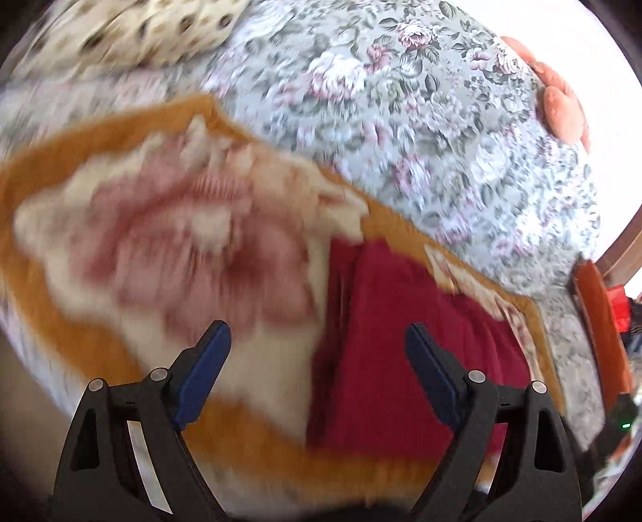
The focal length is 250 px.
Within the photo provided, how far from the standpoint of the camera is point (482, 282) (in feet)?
1.62

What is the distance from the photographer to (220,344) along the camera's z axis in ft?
0.32

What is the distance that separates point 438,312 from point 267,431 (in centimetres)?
26.0

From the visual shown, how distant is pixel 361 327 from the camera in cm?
23.0

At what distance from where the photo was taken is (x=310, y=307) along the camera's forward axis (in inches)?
8.98

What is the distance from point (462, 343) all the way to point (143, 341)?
1.181 ft

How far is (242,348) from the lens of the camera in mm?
176

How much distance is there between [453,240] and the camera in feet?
1.65

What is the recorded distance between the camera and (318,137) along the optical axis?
0.43 metres

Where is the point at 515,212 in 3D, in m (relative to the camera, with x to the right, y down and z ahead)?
(0.496, -0.126, 0.464)

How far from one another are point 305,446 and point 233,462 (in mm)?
57

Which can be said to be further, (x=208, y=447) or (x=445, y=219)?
(x=445, y=219)

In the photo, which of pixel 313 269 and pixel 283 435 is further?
pixel 313 269

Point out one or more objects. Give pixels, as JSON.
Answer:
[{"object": "red garment", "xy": [401, 341]}, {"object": "pink pillow", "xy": [562, 105]}]

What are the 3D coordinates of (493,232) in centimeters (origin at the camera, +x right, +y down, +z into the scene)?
(41.9, -7.2, 48.0)

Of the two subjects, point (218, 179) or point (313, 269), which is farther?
point (218, 179)

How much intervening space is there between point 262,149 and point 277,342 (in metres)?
0.33

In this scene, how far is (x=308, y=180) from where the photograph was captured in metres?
0.40
